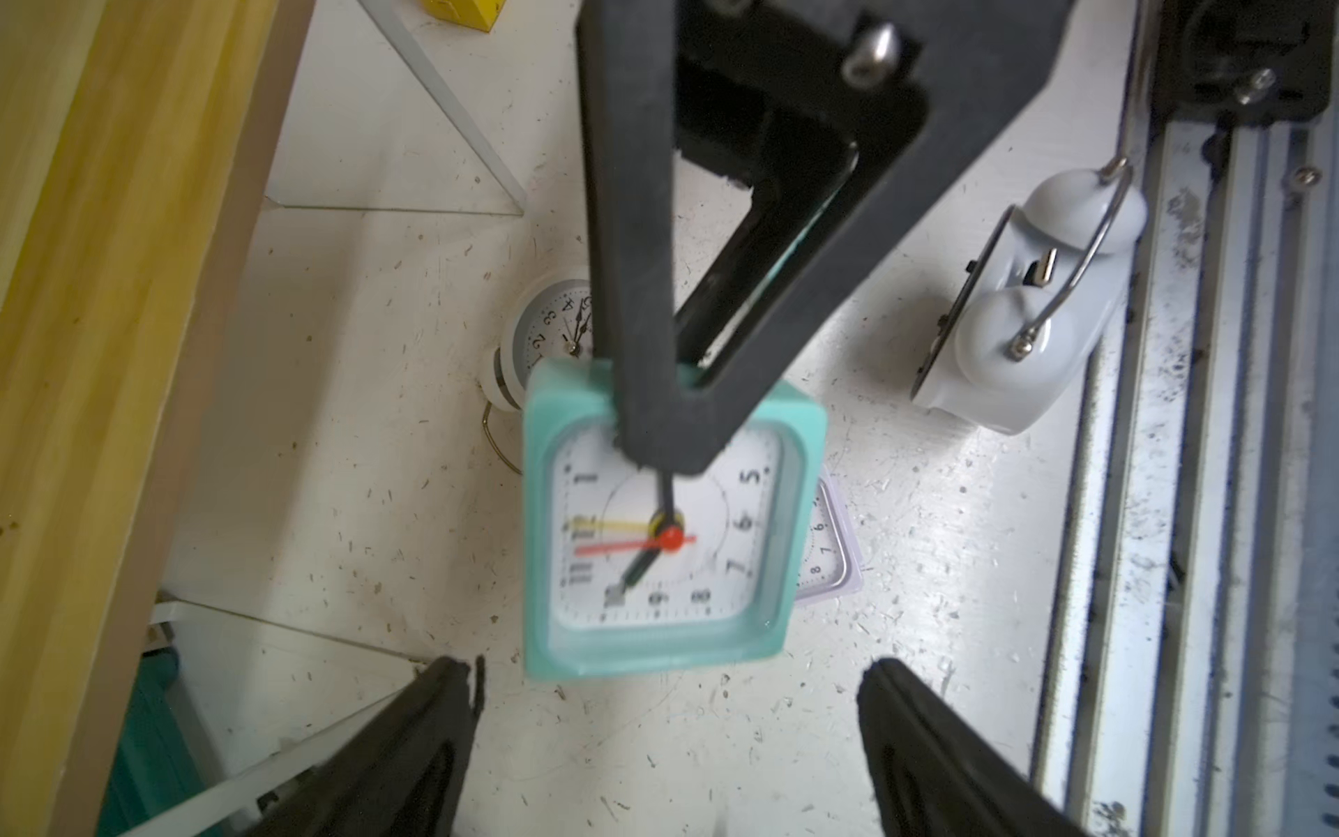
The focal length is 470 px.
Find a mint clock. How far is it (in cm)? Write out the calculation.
Pixel: (662, 559)
Endpoints: (525, 515), (807, 540)
Span in pixels = √((807 - 525)² + (540 - 515)²) = 283 px
Physical span ≈ 5.7 cm
Distance from the camera = focal length × physical span / span in pixels = 470 × 5.7 / 283 = 9.5 cm
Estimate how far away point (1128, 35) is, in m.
0.262
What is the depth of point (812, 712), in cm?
23.5
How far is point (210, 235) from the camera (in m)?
0.141
